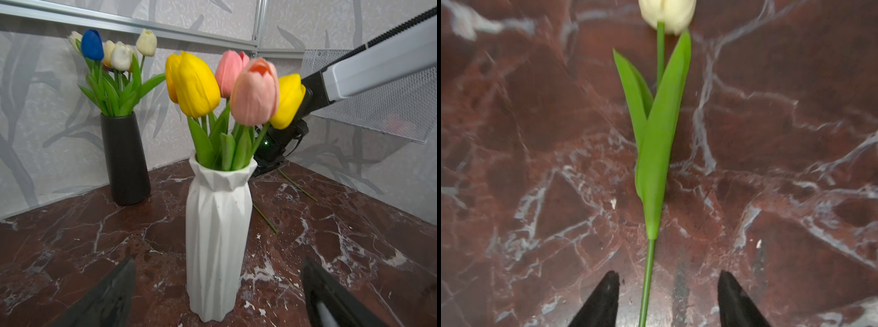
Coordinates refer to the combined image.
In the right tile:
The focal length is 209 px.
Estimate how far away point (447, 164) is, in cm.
15.5
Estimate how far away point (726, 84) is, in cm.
14.2
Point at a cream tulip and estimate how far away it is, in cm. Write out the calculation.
Pixel: (668, 0)
Endpoints: (639, 5), (695, 5)
Size in the image = 695 - 639 = 56 px
Actual size ≈ 3.6 cm
Depth = focal length × actual size / size in the image = 209 × 3.6 / 56 = 13.4 cm
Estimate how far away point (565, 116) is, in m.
0.149
